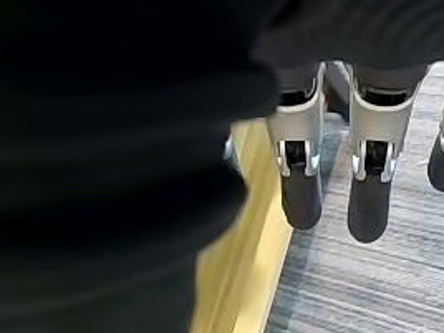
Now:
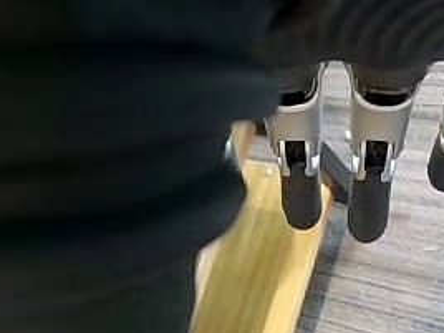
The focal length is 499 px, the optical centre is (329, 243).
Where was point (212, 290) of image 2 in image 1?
hidden
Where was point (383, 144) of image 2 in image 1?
on the gripper
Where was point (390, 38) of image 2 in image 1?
on the gripper
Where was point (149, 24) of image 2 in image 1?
on the gripper
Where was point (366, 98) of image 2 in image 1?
on the gripper
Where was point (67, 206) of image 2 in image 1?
on the gripper
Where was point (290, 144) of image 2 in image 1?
on the gripper
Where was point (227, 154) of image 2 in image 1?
on the gripper
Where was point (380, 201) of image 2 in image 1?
on the gripper
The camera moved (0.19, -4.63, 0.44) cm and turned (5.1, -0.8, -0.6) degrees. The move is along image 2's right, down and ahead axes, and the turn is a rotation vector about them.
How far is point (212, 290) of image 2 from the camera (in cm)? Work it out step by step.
Match in image 1: hidden, so can't triangulate
Depth by eye ≈ 53.1 cm
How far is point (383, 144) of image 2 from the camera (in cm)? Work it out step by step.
Match in image 1: it moves with the camera, so can't triangulate
Depth by eye ≈ 15.2 cm
